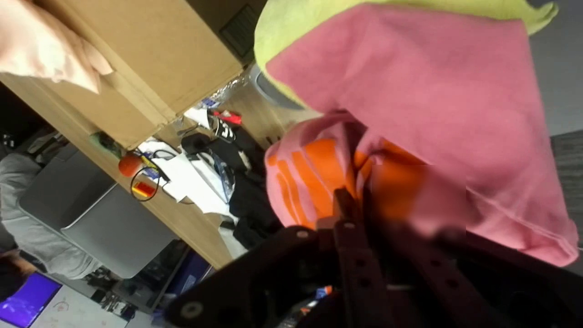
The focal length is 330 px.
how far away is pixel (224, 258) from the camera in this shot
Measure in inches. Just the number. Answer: 64.3
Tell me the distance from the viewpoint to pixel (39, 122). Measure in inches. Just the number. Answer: 81.2
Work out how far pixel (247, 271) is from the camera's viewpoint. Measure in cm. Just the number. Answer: 9.8
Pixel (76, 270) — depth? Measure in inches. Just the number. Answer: 62.6
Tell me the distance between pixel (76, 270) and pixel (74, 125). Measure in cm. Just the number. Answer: 81.1
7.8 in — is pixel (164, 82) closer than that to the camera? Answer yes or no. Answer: no
